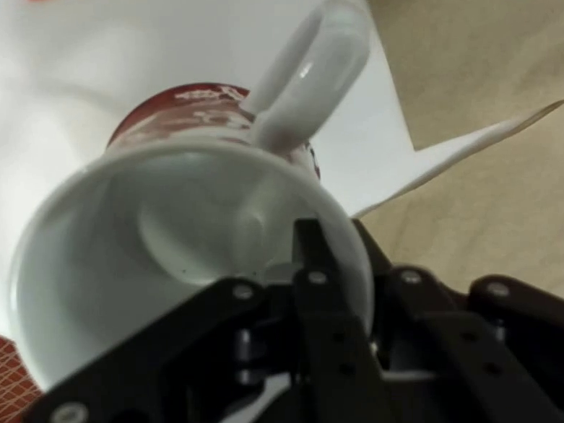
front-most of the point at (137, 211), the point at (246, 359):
the point at (246, 359)
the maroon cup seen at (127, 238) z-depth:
8 in
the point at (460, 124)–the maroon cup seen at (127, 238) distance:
6 in
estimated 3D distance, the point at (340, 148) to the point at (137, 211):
3 in
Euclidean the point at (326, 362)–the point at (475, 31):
6 in
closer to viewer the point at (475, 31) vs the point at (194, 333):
the point at (194, 333)
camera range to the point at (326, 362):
4 in
